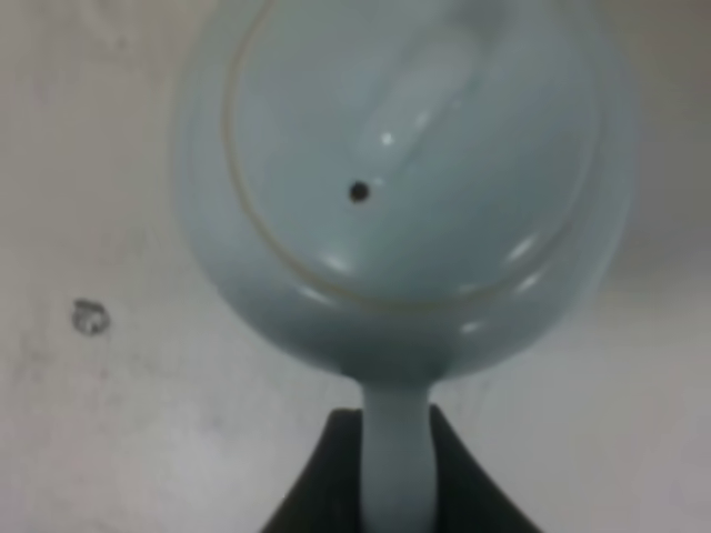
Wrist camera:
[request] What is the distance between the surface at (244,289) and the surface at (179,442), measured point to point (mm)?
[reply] 48 mm
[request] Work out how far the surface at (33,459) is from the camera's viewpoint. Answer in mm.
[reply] 180 mm
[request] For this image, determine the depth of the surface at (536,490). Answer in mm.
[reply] 104 mm
